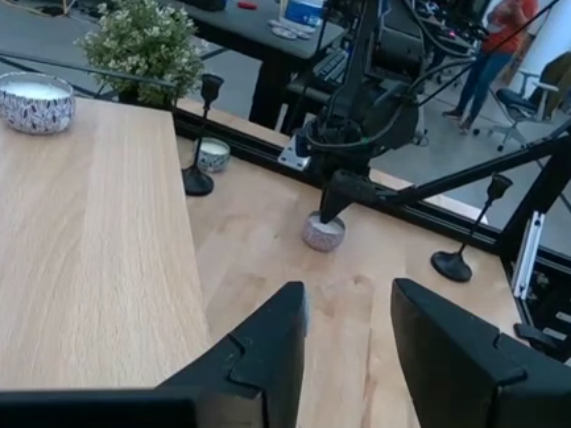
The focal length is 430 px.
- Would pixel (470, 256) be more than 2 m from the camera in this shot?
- No
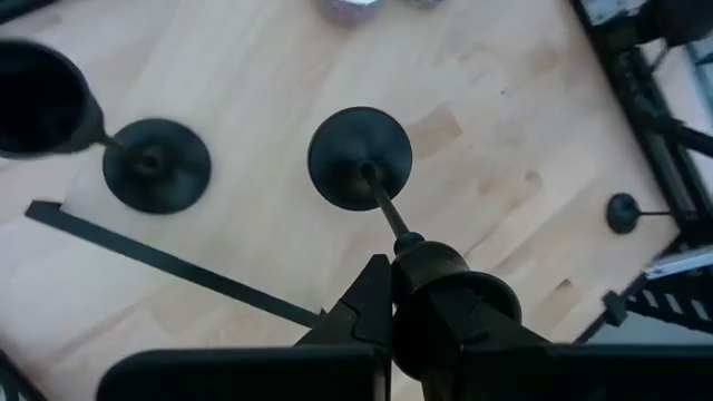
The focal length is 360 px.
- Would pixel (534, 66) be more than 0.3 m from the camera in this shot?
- Yes
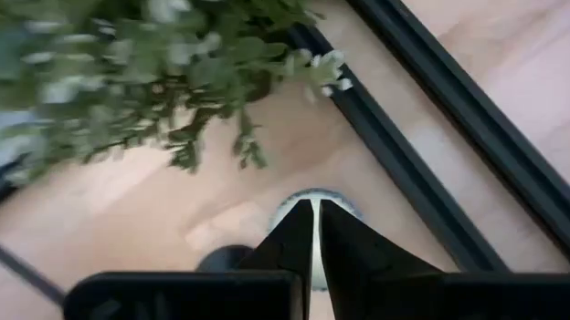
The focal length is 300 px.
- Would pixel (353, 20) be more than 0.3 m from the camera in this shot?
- No
